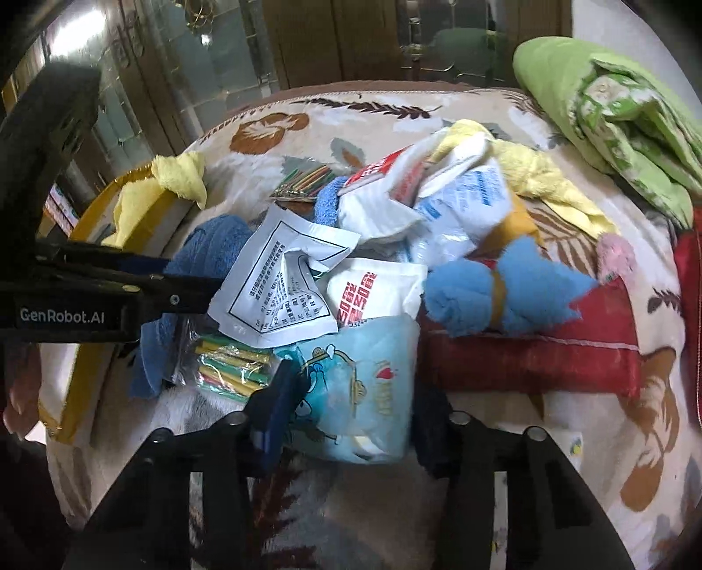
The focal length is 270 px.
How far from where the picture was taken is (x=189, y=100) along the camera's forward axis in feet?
2.466

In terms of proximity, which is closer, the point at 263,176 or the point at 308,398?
the point at 308,398

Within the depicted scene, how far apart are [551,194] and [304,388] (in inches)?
9.49

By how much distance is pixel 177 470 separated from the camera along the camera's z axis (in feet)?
0.186

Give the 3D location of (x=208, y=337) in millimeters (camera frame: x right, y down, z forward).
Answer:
(-82, 24, 144)

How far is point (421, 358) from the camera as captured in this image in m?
0.123

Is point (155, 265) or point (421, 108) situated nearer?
point (155, 265)

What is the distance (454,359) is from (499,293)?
3.8 cm

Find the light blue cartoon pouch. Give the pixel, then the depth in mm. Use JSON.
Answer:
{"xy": [363, 386], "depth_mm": 96}

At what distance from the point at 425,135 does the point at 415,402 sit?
28.7 cm

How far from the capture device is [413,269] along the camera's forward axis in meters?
0.127

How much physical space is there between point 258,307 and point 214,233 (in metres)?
0.054

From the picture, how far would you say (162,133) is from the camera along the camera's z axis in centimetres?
87.4

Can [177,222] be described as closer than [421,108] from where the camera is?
Yes

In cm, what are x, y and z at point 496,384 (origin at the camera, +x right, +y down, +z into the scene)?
(7.4, 4.3, 11.6)

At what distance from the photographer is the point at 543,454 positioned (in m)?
0.053

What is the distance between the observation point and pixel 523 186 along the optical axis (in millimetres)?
179

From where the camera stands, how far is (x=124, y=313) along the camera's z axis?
0.064 meters
